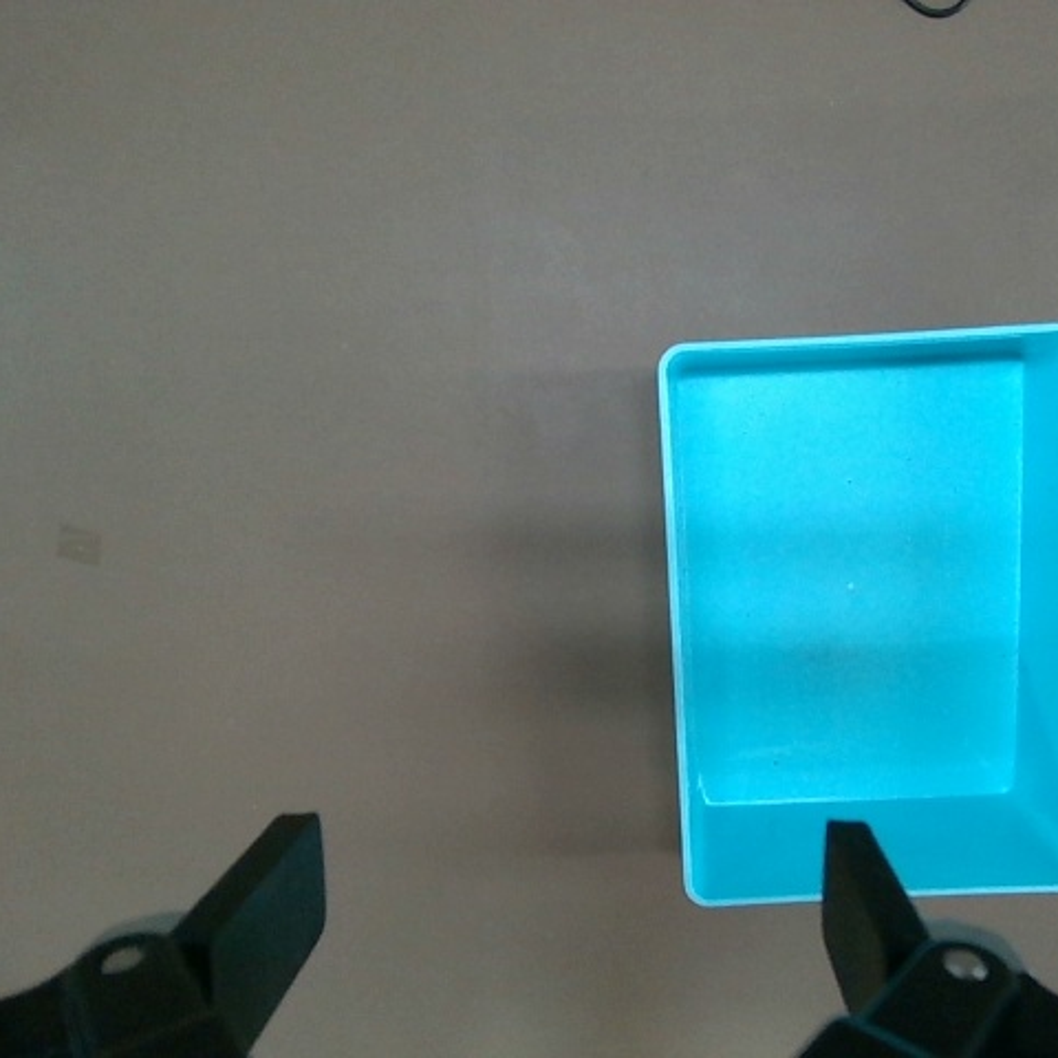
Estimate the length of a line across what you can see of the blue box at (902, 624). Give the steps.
Actual size: about 32.8 cm
Opposite edges: (891, 336), (914, 894)
Apparent size = sqrt((914 - 891)^2 + (894 - 336)^2) = 558 px
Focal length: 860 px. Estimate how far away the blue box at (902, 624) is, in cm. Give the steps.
Distance = focal length * actual size / apparent size = 860 * 32.8 / 558 = 50.6 cm
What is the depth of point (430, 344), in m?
0.54
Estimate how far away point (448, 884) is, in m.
0.60
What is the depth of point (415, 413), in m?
0.55
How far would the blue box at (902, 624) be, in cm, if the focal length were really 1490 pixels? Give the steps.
Distance = focal length * actual size / apparent size = 1490 * 32.8 / 558 = 87.6 cm
